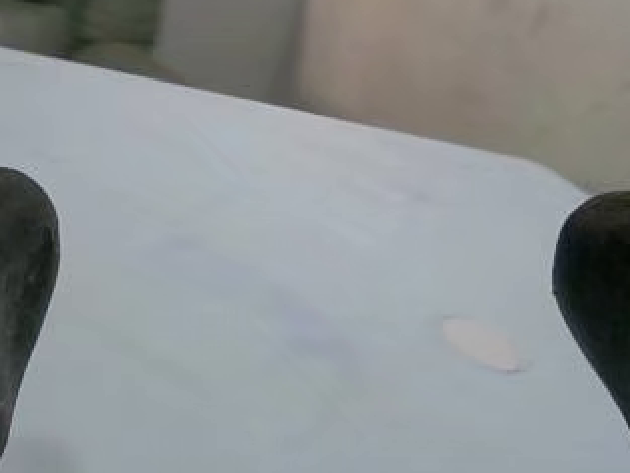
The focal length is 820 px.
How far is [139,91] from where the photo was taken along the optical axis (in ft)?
2.159

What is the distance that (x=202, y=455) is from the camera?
11.09 inches

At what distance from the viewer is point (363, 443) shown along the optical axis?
1.063ft

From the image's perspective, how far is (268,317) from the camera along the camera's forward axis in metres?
0.387

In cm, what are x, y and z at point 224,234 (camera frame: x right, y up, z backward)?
(-5.0, 0.2, -45.7)

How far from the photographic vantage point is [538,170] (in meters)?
0.883

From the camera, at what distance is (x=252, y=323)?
37.8cm

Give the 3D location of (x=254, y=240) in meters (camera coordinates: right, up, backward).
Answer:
(-0.034, -0.001, -0.463)

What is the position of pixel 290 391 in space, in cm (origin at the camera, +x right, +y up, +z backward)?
(-1.0, -6.1, -33.8)

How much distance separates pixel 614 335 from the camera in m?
0.095

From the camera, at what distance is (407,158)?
0.758 m

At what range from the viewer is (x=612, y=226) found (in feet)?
0.310

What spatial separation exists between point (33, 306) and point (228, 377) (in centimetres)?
24.2
